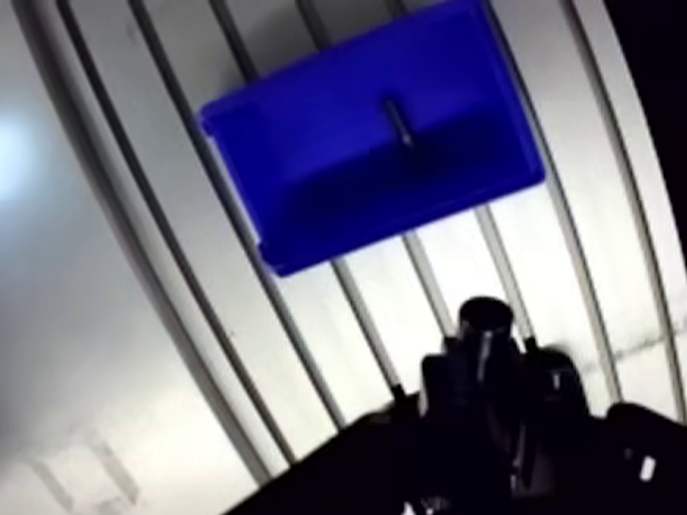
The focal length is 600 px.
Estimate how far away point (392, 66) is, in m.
0.343
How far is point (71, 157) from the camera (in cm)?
36.2
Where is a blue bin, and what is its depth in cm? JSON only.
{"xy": [374, 140], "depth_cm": 36.2}
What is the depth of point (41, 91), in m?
0.347
